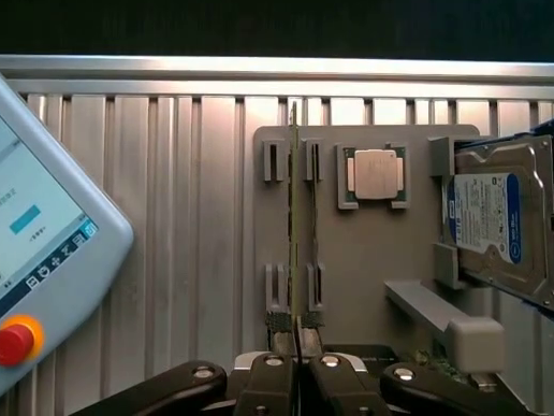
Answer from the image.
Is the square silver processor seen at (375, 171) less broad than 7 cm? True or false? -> true
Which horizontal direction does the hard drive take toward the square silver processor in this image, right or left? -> left
